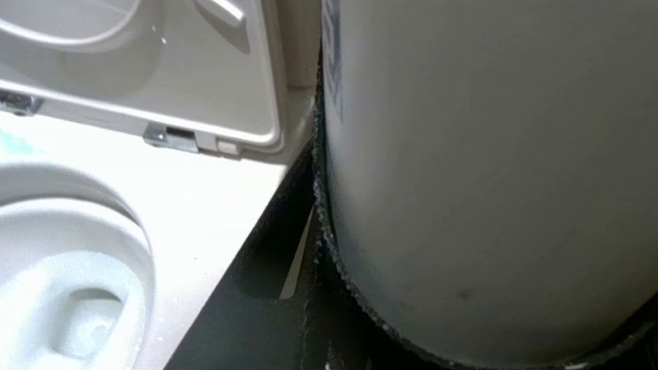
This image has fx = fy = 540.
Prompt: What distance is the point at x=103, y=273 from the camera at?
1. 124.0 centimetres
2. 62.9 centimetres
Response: 2

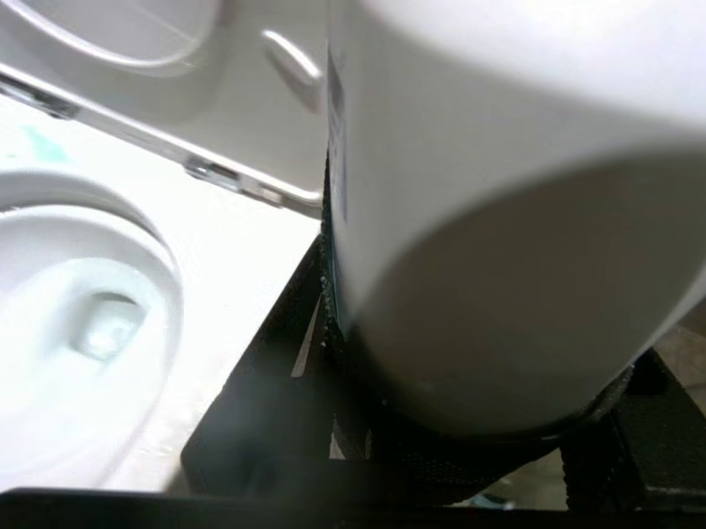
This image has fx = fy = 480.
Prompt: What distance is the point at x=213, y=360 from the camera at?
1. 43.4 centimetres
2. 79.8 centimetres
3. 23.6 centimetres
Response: 1

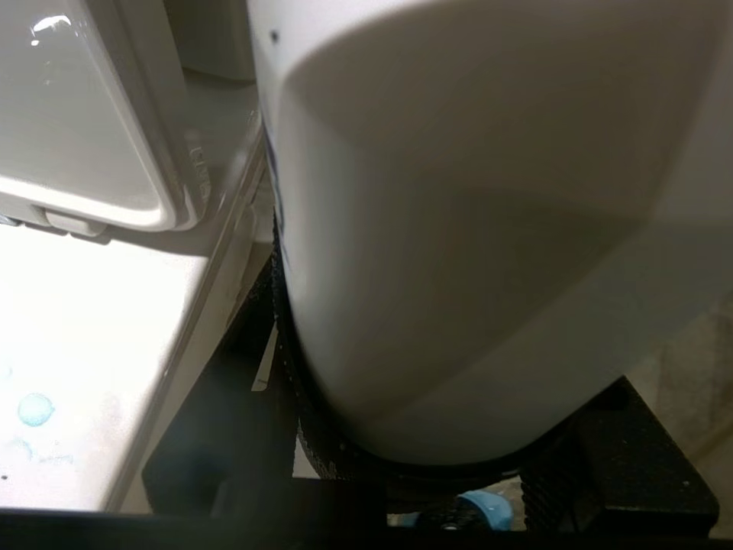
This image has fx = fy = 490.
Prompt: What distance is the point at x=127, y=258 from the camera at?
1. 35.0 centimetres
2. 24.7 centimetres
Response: 2

